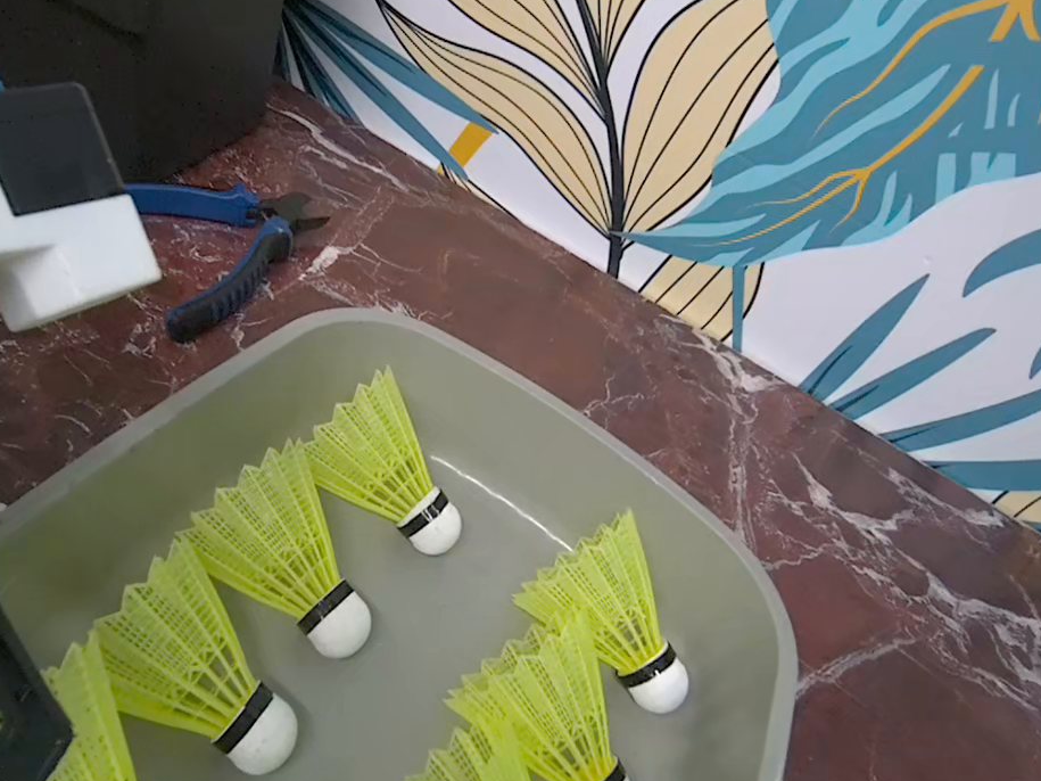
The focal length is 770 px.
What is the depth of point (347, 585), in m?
0.309
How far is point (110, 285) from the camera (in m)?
0.178
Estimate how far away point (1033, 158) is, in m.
0.464
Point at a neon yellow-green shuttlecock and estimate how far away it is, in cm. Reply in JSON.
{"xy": [596, 582], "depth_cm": 32.3}
